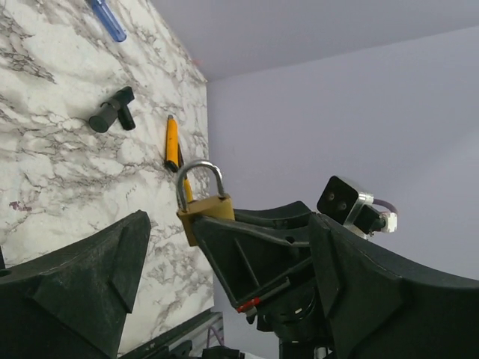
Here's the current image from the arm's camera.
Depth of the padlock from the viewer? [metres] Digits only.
0.197
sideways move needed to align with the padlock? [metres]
left: 0.011
